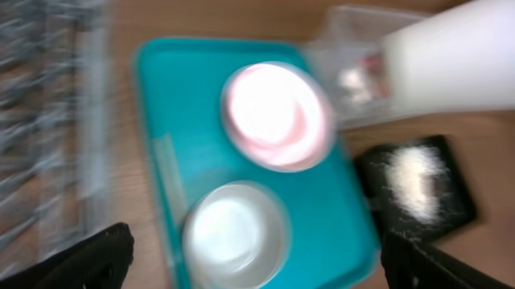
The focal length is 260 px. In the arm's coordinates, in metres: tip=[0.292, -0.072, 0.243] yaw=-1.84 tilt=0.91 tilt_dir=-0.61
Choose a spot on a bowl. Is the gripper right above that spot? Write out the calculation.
Bowl: pixel (237, 229)
Where the gripper would land: (172, 244)
Offset right in the image ≈ 0.081 m
Offset up in the image ≈ 0.020 m
Image right, in the arm's axes = (cos(yaw), sin(yaw)) = (cos(-1.84), sin(-1.84)) = (-0.266, -0.964)
Image up, in the arm's axes = (-sin(yaw), cos(yaw)) = (0.964, -0.266)
Move = offset right · image right + offset up · image up = 0.081 · (-0.266, -0.964) + 0.020 · (0.964, -0.266) = (-0.002, -0.083) m
Goal = tip + move = (0.292, -0.072) + (-0.002, -0.083) = (0.290, -0.155) m
Distance to move = √((-0.002)² + (-0.083)²) = 0.083 m
Lined up (within 0.02 m)? 0.083 ≥ 0.02, so no
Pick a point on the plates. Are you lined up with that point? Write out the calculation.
Plates: pixel (273, 113)
Where the gripper would land: (172, 244)
Offset right in the image ≈ 0.133 m
Offset up in the image ≈ 0.203 m
Image right, in the arm's axes = (cos(yaw), sin(yaw)) = (cos(-1.84), sin(-1.84)) = (-0.266, -0.964)
Image up, in the arm's axes = (-sin(yaw), cos(yaw)) = (0.964, -0.266)
Move = offset right · image right + offset up · image up = 0.133 · (-0.266, -0.964) + 0.203 · (0.964, -0.266) = (0.160, -0.182) m
Goal = tip + move = (0.292, -0.072) + (0.160, -0.182) = (0.452, -0.254) m
Distance to move = √(0.160² + (-0.182)²) = 0.242 m
Lined up (within 0.02 m)? 0.242 ≥ 0.02, so no
